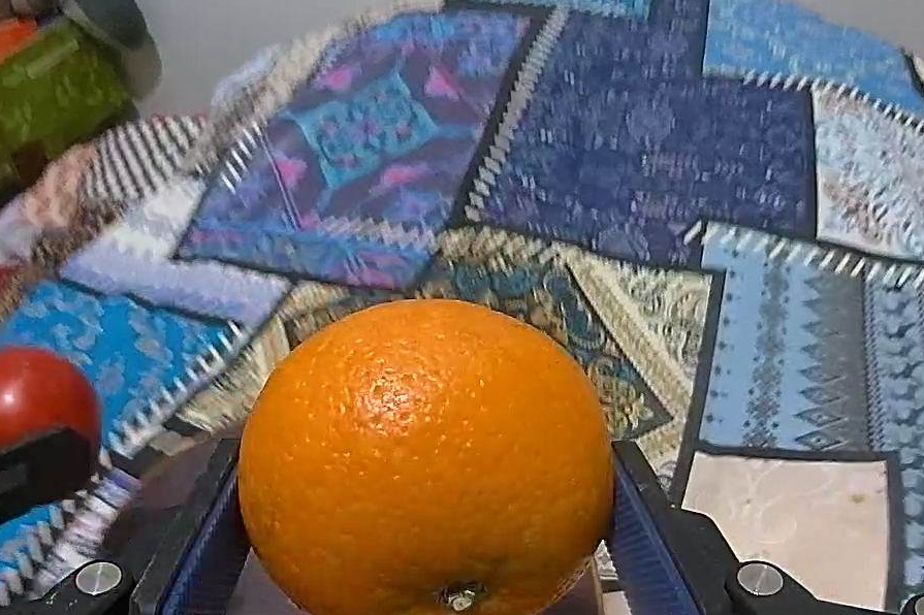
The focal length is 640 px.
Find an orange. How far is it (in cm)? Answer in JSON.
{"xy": [427, 472], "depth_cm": 8.8}
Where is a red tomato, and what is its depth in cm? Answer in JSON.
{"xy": [20, 393], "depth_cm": 14.7}
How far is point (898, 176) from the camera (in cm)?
31.8
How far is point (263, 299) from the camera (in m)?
0.374
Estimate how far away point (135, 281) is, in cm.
42.5
